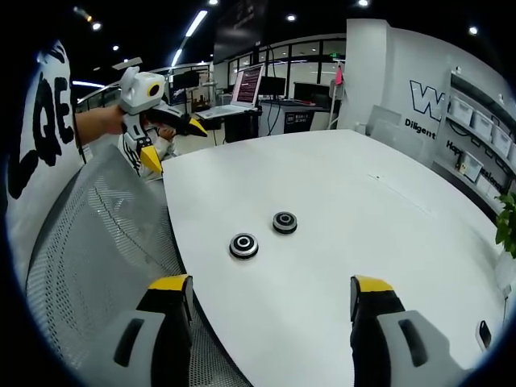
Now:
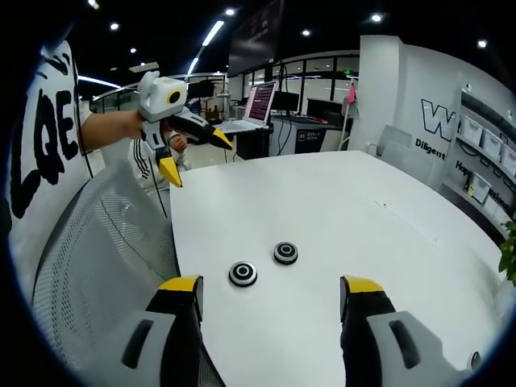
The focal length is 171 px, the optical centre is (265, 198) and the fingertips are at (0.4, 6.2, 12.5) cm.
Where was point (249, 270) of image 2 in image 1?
[250, 241]
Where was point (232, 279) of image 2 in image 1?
[233, 251]
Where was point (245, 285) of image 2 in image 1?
[246, 257]
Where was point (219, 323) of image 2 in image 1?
[223, 298]
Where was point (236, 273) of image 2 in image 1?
[237, 245]
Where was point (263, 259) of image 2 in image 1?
[262, 229]
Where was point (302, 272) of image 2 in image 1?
[302, 241]
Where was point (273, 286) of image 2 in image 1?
[275, 256]
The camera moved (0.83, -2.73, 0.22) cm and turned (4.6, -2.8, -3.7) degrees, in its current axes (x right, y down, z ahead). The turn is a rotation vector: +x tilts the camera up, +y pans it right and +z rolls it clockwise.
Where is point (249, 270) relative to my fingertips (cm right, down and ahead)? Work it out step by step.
In image 1: (250, 241)
Lens distortion: too large to triangulate
Depth ≈ 24.5 cm
Right of the camera ≈ -2.4 cm
Down from the camera ≈ 11.1 cm
Offset = (right, down, depth) - fingertips = (-2.4, 11.1, 24.5) - (0.4, 6.2, 12.5) = (-2.8, 4.9, 12.0) cm
Between the fingers? no
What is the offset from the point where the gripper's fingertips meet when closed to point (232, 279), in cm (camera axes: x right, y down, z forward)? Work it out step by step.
In image 1: (233, 251)
Lens distortion: too large to triangulate
Depth ≈ 23.3 cm
Right of the camera ≈ -4.9 cm
Down from the camera ≈ 12.2 cm
Offset = (right, down, depth) - fingertips = (-4.9, 12.2, 23.3) - (0.4, 6.2, 12.5) = (-5.3, 6.0, 10.8) cm
Between the fingers? no
